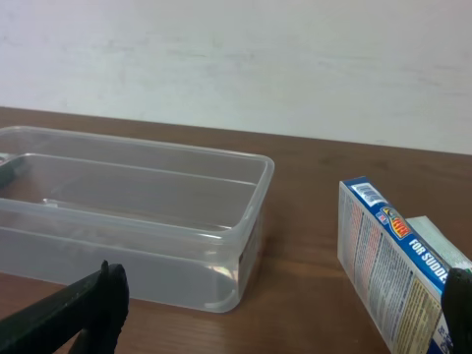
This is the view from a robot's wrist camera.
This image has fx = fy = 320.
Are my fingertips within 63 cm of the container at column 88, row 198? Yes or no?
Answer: yes
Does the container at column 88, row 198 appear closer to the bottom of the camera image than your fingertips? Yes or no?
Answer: no
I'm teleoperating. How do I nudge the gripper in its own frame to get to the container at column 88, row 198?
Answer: 23.9 cm left / 11.4 cm down / 26.6 cm forward
